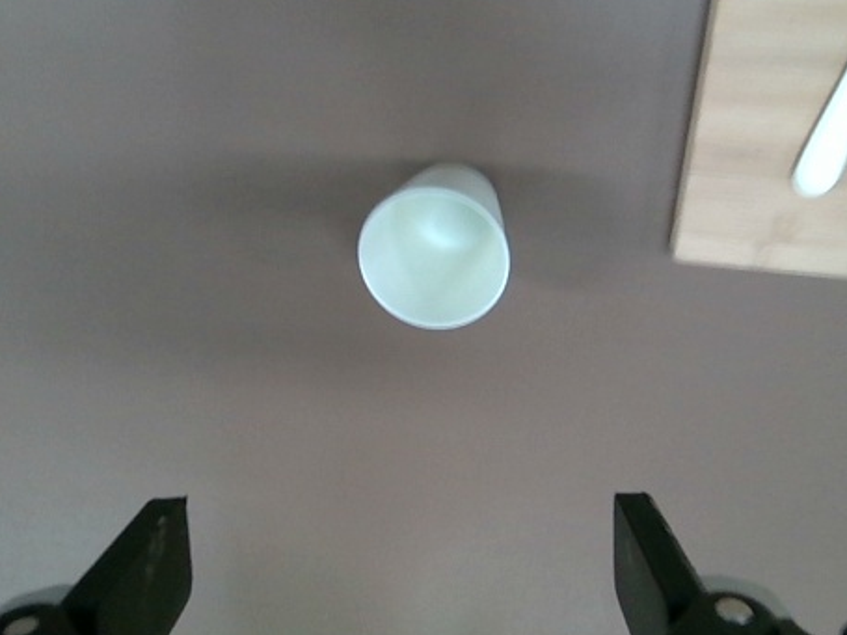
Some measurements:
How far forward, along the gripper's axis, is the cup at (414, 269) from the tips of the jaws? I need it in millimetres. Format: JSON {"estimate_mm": 238}
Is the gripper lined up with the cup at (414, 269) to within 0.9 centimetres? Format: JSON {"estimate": false}
